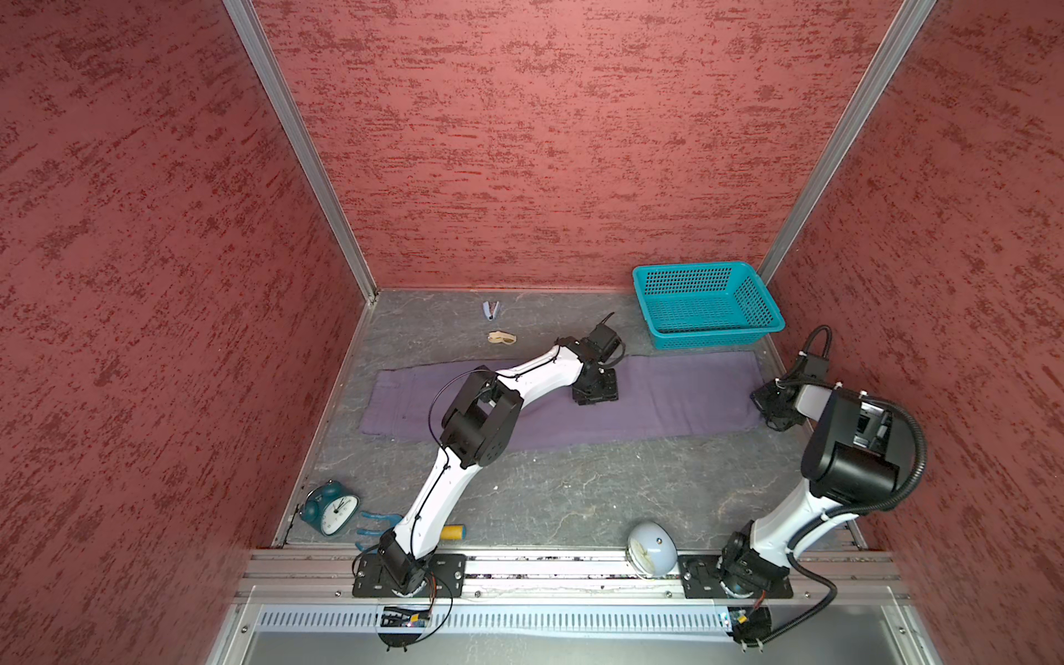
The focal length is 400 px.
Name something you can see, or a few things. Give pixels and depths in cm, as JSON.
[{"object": "teal plastic basket", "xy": [706, 302], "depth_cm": 121.4}, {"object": "small blue grey clip", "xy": [489, 308], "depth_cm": 117.1}, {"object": "white dome object", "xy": [650, 545], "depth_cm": 71.6}, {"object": "small tan wooden object", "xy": [497, 336], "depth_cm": 110.4}]
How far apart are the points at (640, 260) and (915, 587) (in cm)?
89.7
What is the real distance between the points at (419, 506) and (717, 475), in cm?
63.8
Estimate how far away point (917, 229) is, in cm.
73.2
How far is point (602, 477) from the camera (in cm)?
88.1
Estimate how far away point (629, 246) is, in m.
1.14
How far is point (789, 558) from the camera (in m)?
0.61
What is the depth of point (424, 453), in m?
0.91
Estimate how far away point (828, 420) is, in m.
0.53
